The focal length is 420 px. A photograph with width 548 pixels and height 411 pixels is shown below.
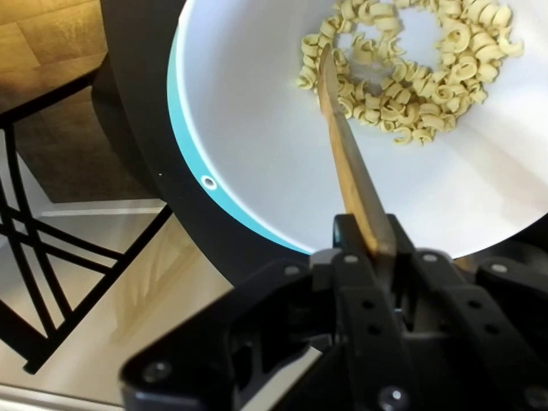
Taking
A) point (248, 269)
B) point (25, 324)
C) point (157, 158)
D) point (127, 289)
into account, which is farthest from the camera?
point (127, 289)

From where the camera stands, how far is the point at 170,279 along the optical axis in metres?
1.337

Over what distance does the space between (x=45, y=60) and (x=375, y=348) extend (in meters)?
1.791

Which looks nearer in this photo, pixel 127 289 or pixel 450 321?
pixel 450 321

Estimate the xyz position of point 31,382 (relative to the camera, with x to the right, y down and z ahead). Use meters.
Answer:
(-0.628, 0.459, 1.117)

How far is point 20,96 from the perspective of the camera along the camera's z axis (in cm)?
170.0

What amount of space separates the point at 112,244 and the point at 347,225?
1.639m

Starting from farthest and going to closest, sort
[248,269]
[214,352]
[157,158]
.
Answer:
[248,269] → [157,158] → [214,352]

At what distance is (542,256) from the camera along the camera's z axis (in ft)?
1.555

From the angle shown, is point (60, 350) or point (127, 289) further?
point (127, 289)

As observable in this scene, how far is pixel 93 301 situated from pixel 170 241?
0.540 metres

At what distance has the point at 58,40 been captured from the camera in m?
1.494

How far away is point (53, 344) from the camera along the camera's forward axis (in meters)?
0.888

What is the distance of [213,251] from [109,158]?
1.256 m

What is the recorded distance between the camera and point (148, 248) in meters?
1.492

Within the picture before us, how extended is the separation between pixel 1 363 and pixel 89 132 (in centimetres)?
89.0

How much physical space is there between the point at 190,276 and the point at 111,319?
0.827 feet

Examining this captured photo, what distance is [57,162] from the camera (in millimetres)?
1867

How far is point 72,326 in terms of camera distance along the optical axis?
0.925 m

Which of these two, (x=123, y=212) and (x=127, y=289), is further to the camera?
(x=123, y=212)

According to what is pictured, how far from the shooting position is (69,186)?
6.362 feet

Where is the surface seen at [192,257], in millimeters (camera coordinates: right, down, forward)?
(-271, 173, 1403)

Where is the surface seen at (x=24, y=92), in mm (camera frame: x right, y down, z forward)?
(-973, -441, 1685)
